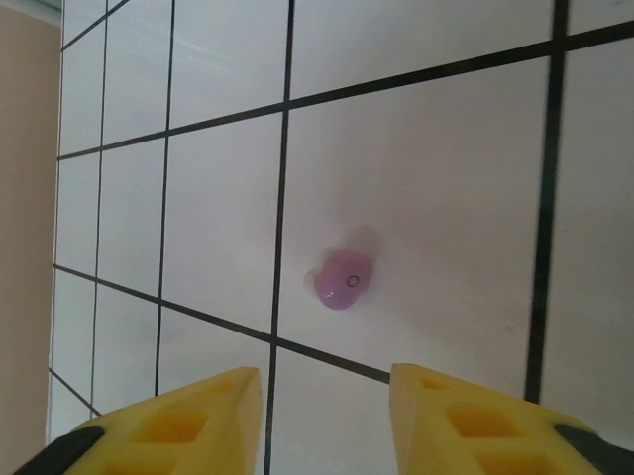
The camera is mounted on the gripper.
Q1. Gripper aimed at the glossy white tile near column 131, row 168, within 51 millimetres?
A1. no

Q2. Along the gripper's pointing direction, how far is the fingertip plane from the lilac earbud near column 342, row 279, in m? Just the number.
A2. 0.047

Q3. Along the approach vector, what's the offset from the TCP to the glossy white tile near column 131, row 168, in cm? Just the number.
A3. 18.8

